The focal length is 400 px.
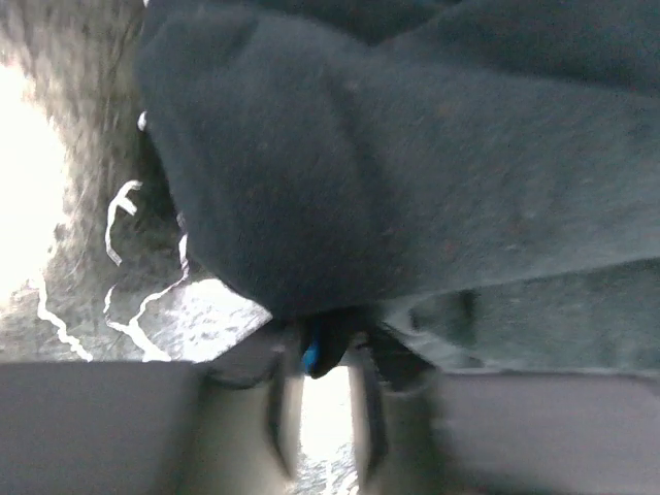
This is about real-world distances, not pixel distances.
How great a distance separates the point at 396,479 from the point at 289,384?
36 mm

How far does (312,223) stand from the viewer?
108 millimetres

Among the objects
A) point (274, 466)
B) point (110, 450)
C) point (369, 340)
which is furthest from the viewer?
point (369, 340)

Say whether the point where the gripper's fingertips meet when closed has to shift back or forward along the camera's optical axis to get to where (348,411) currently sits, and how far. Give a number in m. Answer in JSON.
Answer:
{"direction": "forward", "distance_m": 0.070}

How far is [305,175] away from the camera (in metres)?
0.106

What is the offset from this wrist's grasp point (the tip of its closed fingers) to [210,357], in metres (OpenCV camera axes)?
(-0.047, 0.024, 0.014)

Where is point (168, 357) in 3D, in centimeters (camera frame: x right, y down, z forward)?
(-6.3, 4.1, 15.5)

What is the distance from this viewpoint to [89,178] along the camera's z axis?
0.117 m

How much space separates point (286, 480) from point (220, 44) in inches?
4.27

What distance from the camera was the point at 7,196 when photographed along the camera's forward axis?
11.0cm

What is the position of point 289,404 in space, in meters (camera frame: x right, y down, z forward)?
(-0.010, 0.035, 0.091)

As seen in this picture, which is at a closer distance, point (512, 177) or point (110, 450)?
point (110, 450)

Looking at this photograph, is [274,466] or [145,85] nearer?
[274,466]

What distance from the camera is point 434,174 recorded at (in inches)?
4.14

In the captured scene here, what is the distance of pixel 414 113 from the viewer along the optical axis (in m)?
0.104

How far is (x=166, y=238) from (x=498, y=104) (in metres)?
0.109

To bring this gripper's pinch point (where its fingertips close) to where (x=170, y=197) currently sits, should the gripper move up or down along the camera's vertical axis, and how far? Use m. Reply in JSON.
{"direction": "up", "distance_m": 0.037}

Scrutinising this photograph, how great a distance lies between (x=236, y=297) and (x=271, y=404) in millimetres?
96

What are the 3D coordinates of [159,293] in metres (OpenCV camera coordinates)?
(-0.061, 0.015, 0.142)

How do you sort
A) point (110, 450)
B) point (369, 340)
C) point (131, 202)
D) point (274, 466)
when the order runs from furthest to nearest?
point (131, 202) → point (369, 340) → point (274, 466) → point (110, 450)

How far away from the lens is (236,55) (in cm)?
10.5

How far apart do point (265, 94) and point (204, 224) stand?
4.1 cm

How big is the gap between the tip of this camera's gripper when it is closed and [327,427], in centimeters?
10.2

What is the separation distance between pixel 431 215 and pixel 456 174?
0.012 metres

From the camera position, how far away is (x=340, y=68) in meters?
0.104

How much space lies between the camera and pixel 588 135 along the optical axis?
104 mm
